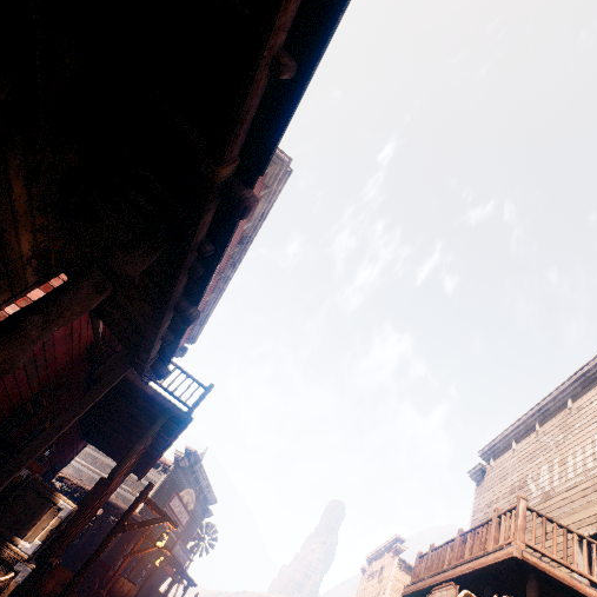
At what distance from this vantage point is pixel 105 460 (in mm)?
24797

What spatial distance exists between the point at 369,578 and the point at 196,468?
18763mm

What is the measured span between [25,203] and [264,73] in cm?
379

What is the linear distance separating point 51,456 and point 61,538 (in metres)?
8.53

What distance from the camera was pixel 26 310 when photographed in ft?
9.57

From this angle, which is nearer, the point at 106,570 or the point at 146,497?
the point at 146,497

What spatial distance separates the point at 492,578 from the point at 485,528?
3.20 ft

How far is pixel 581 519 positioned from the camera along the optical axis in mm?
9798

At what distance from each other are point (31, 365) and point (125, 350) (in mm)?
3435

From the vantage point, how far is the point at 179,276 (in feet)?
13.0

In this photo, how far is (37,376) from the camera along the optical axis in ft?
29.0

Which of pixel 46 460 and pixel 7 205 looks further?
pixel 46 460

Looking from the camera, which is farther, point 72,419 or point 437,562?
point 437,562

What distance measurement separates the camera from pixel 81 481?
23283mm

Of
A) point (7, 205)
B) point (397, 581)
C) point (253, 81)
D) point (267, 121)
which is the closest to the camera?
point (253, 81)

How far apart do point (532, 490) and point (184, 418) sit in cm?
1223

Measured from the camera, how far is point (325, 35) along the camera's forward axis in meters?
2.24

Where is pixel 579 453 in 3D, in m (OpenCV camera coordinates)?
(8.93, 4.92, 11.13)

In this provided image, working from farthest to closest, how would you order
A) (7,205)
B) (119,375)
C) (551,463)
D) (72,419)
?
1. (551,463)
2. (119,375)
3. (72,419)
4. (7,205)

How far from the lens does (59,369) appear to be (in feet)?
31.5

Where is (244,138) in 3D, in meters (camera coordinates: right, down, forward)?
(-0.38, -1.17, 2.83)

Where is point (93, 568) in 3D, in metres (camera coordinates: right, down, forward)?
(-8.63, 11.45, 16.51)

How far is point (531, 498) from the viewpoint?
12526mm
